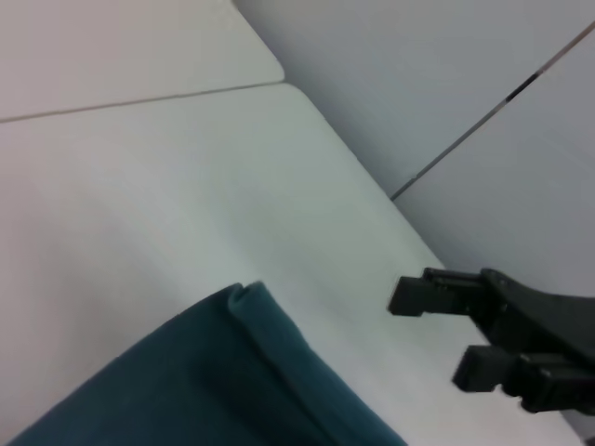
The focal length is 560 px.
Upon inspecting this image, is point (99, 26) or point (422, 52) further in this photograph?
point (422, 52)

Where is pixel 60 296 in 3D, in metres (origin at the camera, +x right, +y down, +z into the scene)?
(-0.146, 0.044, 0.362)

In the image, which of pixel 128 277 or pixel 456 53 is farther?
pixel 456 53

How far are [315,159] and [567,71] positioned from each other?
0.272 m

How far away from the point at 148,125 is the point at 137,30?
13.6cm

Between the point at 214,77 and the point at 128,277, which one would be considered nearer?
the point at 128,277

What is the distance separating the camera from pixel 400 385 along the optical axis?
50.9cm

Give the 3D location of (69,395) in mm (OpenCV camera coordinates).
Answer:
(-126, 96, 326)

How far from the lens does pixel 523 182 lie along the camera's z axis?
633 mm

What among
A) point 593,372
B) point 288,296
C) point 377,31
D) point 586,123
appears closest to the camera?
point 593,372

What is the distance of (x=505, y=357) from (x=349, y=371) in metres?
0.261

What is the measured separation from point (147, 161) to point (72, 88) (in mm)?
86

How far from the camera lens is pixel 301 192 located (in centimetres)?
59.0

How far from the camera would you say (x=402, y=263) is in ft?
2.055

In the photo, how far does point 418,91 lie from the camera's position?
2.186ft

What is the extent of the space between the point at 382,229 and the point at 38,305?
394 mm

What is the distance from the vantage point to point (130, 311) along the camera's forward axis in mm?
386

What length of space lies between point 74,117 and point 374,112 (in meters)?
0.374

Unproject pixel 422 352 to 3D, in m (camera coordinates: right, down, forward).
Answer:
(0.129, 0.123, 0.557)

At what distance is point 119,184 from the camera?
0.446 meters

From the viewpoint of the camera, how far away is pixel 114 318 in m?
0.376

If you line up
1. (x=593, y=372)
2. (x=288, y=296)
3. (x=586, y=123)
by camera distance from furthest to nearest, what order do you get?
(x=586, y=123)
(x=288, y=296)
(x=593, y=372)

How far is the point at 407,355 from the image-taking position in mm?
540
